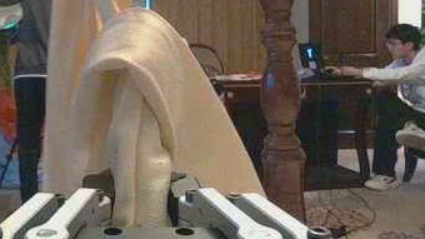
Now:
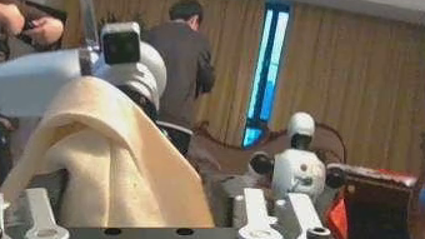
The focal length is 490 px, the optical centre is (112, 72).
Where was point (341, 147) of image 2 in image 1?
[217, 60]
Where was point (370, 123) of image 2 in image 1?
[237, 33]
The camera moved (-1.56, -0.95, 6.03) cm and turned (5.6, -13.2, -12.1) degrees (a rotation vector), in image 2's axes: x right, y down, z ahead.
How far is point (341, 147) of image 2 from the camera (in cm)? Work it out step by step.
Same point in image 1: (217, 60)
Lens distortion: small
Without the rotation = (217, 60) rotated by (-5.6, 13.2, 12.1) degrees = (339, 146)
Shift in x = 339 - 341 = -2 px, too small to triangulate
Depth ≈ 469.8 cm
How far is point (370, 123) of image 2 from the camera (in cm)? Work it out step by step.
Same point in image 1: (237, 33)
Lens distortion: small
Without the rotation = (237, 33) rotated by (-5.6, 13.2, 12.1) degrees = (367, 122)
Shift in x = 367 - 370 = -3 px, too small to triangulate
Depth ≈ 485.9 cm
